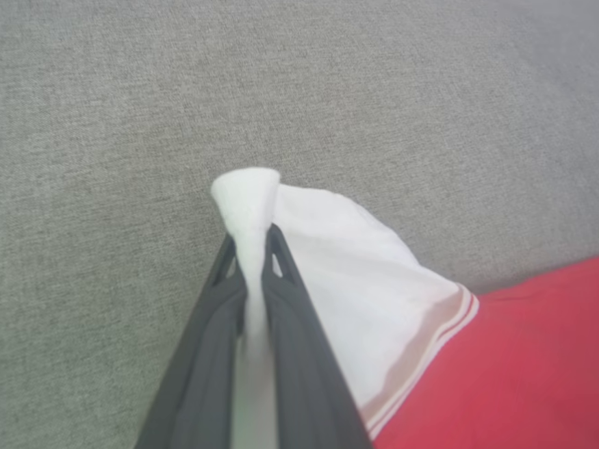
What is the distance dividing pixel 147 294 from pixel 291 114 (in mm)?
122

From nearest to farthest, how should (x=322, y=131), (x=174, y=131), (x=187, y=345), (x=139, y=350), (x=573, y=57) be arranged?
1. (x=187, y=345)
2. (x=139, y=350)
3. (x=174, y=131)
4. (x=322, y=131)
5. (x=573, y=57)

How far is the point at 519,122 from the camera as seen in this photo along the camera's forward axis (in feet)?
0.882

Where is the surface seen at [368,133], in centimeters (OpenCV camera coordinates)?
(4.1, -5.6, 20.7)

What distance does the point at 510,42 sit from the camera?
0.990 ft

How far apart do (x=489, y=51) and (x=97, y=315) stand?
33.8 cm

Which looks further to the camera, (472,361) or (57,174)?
(472,361)

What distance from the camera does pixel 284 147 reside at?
18.3 cm

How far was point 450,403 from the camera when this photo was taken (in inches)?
7.55

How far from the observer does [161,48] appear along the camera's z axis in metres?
0.173

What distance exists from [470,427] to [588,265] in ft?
0.502

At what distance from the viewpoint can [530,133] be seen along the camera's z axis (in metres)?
0.270

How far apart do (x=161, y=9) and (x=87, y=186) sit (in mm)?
116

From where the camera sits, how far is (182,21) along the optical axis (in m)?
0.183

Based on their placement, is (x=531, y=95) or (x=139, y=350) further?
(x=531, y=95)

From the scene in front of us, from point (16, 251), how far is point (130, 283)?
1.85 inches

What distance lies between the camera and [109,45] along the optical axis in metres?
0.162

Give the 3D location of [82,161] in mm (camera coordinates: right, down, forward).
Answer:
(-99, -29, 143)

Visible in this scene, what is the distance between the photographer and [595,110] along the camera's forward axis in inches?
12.73

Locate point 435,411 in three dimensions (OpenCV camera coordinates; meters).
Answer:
(0.072, 0.099, 0.188)

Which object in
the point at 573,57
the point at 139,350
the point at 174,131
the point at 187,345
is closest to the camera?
the point at 187,345

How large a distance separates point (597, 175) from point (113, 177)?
0.366m
